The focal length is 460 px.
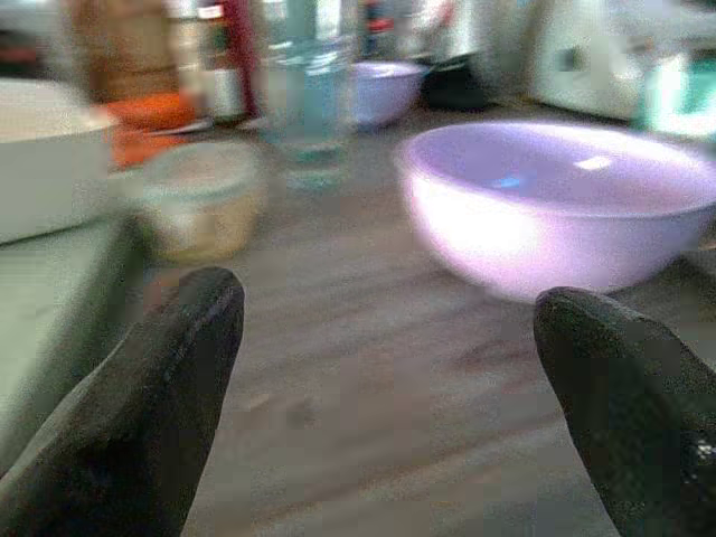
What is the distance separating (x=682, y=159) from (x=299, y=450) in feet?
0.738

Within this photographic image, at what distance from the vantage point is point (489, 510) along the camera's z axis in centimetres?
12.8

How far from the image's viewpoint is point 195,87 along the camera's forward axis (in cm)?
51.0

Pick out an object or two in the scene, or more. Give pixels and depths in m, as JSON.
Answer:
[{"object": "small lidded tub", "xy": [201, 195], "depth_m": 0.240}]

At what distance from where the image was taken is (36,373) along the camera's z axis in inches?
5.87

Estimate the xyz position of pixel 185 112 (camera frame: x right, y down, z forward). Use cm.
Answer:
(-20.1, -17.7, 51.4)

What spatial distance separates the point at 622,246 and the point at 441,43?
538 mm

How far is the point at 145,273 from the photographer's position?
24.0 cm

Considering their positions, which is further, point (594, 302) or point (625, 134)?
point (625, 134)

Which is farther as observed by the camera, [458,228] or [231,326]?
[458,228]

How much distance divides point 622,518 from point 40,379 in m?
0.167

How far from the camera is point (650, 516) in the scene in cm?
6.5

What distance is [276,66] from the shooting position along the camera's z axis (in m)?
0.342

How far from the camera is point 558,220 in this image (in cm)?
17.4

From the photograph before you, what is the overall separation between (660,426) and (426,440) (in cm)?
9.4

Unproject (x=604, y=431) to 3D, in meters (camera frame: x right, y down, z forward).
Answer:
(0.040, 0.027, 0.075)

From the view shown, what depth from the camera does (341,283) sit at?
0.742 feet

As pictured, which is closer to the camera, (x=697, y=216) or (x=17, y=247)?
(x=697, y=216)
